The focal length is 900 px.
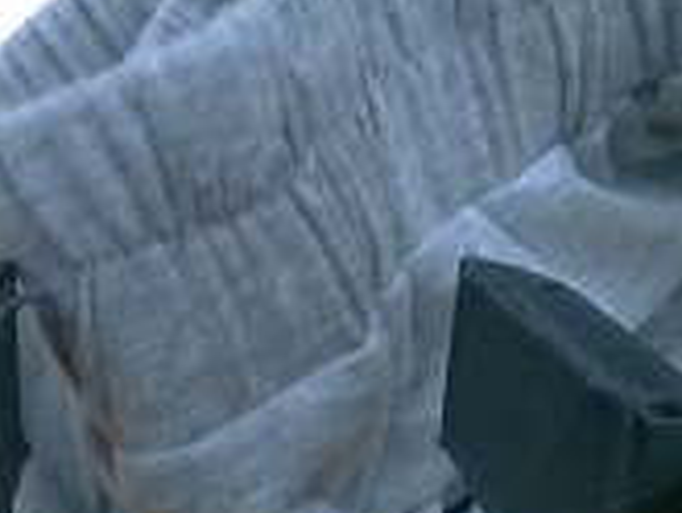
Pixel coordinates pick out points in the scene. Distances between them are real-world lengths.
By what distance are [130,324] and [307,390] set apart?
0.023 metres

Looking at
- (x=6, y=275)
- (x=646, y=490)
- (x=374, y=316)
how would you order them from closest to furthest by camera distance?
(x=646, y=490), (x=6, y=275), (x=374, y=316)

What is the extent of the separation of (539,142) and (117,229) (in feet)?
0.227

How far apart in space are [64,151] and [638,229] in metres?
0.091

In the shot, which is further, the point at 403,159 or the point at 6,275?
the point at 403,159

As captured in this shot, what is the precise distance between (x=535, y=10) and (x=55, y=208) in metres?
0.078

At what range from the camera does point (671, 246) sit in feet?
0.511

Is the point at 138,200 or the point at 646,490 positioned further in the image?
the point at 138,200

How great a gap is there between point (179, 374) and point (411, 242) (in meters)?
0.040

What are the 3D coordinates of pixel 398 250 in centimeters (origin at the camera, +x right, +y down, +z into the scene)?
(0.7, -0.1, 12.2)

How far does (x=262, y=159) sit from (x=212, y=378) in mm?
26

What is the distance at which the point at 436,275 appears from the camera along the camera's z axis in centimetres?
12.5

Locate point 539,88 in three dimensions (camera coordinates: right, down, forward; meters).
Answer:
(0.029, -0.025, 0.145)

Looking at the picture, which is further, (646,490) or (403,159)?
(403,159)

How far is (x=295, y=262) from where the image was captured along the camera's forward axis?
0.106 metres

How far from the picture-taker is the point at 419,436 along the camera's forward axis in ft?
0.425

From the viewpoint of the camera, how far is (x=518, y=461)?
0.084 m

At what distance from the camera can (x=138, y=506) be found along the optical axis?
0.096 m

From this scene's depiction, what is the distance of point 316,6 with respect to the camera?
0.358ft

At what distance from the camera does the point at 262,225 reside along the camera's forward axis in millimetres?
104

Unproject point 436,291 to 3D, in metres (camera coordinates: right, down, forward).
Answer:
(0.012, 0.005, 0.126)

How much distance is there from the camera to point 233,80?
0.330 feet

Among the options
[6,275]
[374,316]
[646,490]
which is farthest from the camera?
[374,316]
